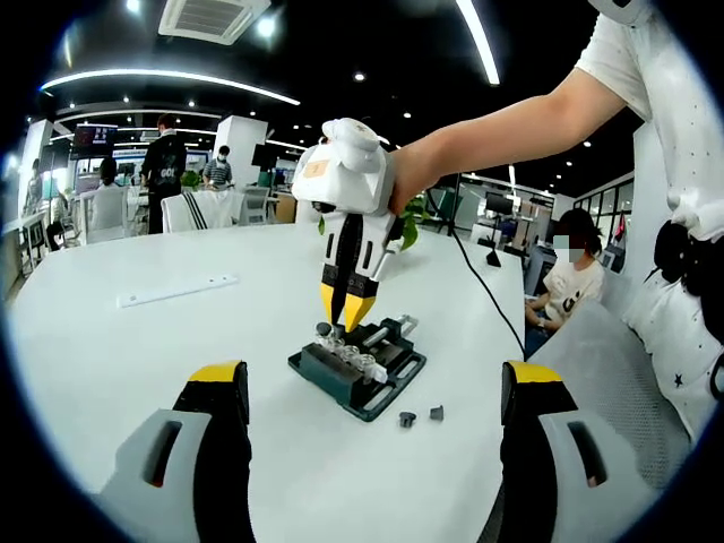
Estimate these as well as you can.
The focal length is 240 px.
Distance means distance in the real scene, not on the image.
range point column 250, row 75 to point column 415, row 166: 435 cm.
camera range gap point column 419, row 255 over point column 415, row 166: 81 cm.
lens-to-point column 518, row 308 distance: 58 cm.
real distance point column 518, row 308 to point column 419, row 255: 52 cm.
range to point column 241, row 149: 437 cm.
distance camera to point column 415, row 283: 66 cm.
